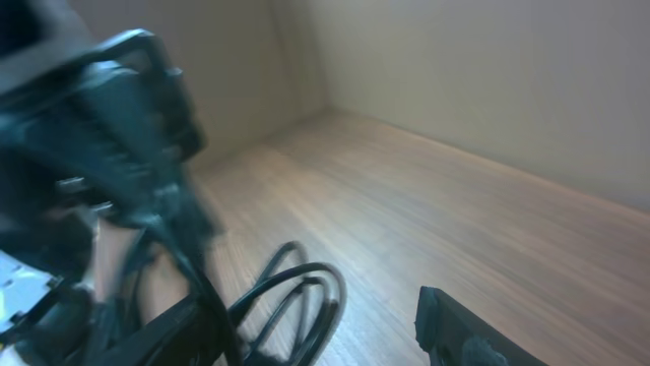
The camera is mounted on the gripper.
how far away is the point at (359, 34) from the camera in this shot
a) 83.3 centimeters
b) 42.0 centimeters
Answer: a)
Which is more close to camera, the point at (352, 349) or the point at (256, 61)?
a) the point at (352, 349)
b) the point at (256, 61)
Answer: a)
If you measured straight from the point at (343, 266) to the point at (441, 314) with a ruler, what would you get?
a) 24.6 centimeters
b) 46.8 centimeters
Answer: b)
